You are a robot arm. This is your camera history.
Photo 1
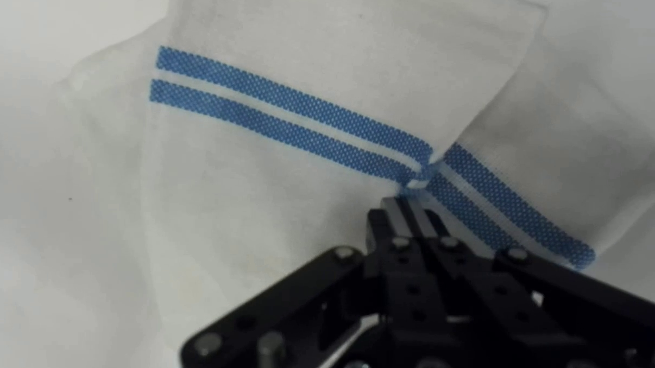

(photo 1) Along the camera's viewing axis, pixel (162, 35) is 7.8 inches out.
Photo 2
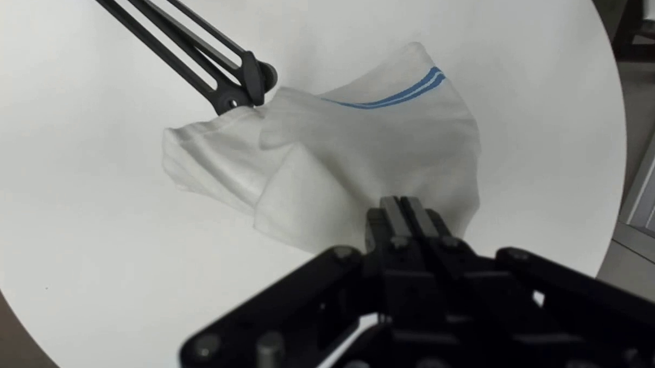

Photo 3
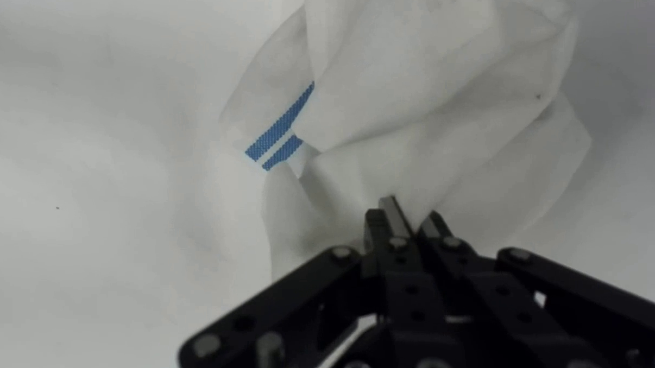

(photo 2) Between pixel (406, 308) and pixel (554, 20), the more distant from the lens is pixel (554, 20).
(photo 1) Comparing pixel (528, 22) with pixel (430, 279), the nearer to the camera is pixel (430, 279).
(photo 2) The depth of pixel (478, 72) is 20.4 inches.
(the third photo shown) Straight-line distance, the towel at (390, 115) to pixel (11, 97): 11.5 inches.
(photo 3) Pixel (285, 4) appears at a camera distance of 9.5 inches.
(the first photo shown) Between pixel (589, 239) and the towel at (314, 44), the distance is 6.0 inches.
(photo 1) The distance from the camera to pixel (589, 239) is 7.1 inches.
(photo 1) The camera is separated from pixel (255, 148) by 7.6 inches.
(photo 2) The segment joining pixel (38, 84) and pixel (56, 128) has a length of 2.3 inches.
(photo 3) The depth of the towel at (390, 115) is 7.9 inches.
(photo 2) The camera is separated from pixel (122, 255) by 22.8 inches.
